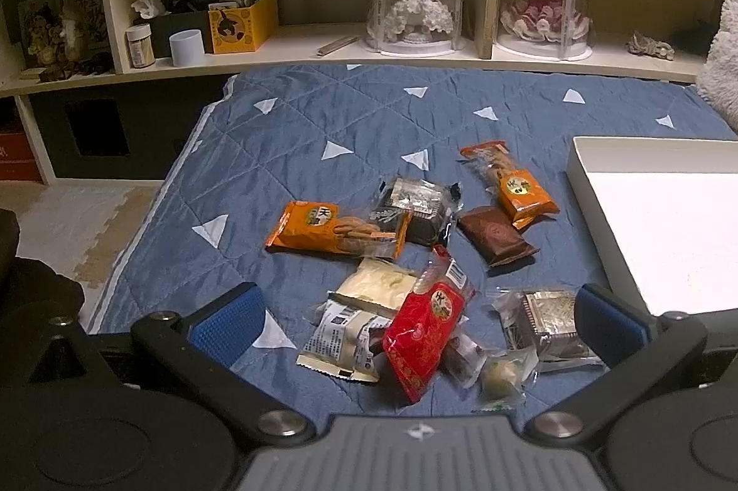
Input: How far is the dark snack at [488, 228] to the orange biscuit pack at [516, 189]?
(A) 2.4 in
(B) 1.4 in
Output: A
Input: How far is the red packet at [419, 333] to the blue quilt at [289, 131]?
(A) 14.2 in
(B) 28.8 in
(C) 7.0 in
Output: A
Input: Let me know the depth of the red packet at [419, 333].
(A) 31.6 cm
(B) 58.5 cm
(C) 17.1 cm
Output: A
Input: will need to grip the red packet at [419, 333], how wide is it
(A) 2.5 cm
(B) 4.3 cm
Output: B
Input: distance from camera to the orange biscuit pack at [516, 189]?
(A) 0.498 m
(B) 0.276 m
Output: A
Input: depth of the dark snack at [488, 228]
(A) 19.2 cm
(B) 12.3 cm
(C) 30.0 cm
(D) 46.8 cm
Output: D
